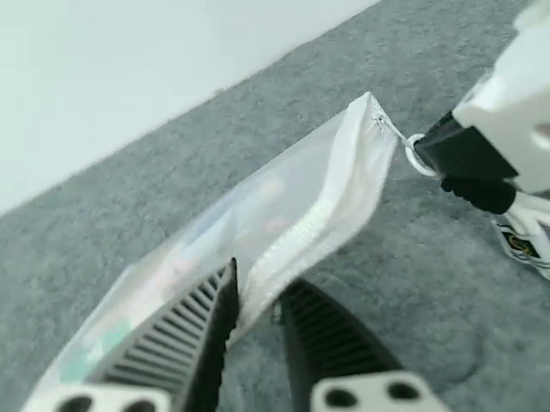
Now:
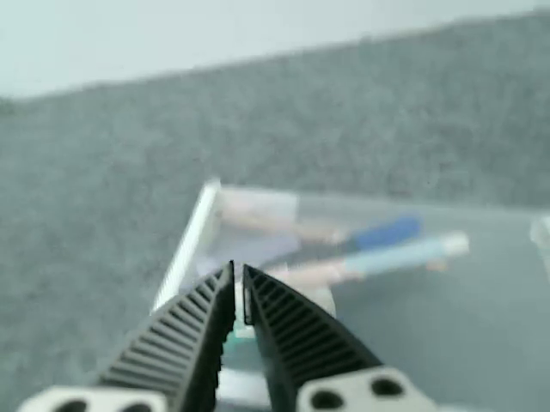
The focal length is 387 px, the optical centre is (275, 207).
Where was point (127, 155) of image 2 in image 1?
[28, 300]
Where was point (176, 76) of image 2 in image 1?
[54, 198]
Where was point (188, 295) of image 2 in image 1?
on the gripper
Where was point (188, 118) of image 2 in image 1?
[77, 237]
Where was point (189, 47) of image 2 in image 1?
[56, 167]
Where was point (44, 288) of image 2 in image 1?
out of view
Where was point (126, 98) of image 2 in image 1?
[11, 239]
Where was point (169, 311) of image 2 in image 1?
on the gripper
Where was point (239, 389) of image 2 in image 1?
out of view
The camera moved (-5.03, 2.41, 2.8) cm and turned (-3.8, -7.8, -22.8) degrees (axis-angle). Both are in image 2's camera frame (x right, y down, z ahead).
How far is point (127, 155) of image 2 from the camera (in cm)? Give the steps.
Same point in image 1: (28, 300)
Lens distortion: small
With the camera's turn undone = (28, 300) rotated by (3.8, 7.8, 22.8) degrees = (86, 184)
Parallax in x = 86 - 127 = -41 px
Pixels from centre = 86 - 275 = -189 px
Depth = (focal length * move right - pixels from centre * move ahead) / parallax = (387 * (-5.03) - (-189) * 2.8) / (-41) = (-1946.61 - (-529.2)) / (-41) = -1417.41 / (-41) = 34.6 cm
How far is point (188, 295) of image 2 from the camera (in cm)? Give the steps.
Same point in image 1: it moves with the camera, so can't triangulate
Depth by eye: about 10.8 cm
